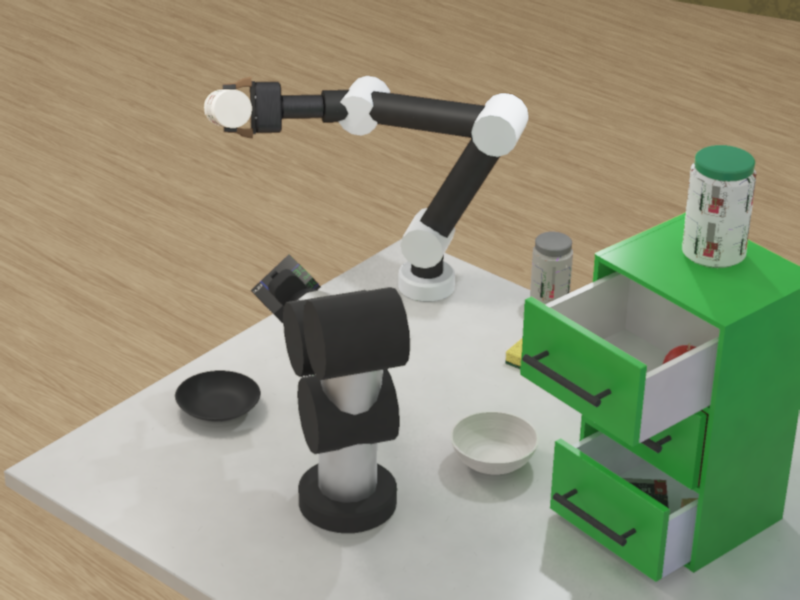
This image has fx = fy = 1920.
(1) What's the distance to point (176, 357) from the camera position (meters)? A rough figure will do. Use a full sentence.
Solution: In this image, the depth of point (176, 357) is roughly 4.5 m.
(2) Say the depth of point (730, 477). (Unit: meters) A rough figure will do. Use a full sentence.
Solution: Point (730, 477) is at a depth of 2.6 m.
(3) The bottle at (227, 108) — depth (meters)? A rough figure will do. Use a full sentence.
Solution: The depth of the bottle at (227, 108) is 3.1 m.
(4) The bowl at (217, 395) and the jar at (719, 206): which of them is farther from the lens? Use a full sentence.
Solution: Out of the bowl at (217, 395) and the jar at (719, 206), the one further from the camera is the bowl.
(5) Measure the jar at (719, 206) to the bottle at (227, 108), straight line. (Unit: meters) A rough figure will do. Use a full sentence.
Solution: A string stretched from the jar at (719, 206) to the bottle at (227, 108) would measure 0.9 m.
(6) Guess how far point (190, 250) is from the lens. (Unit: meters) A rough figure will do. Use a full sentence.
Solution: The distance from the camera to point (190, 250) is 4.9 m.
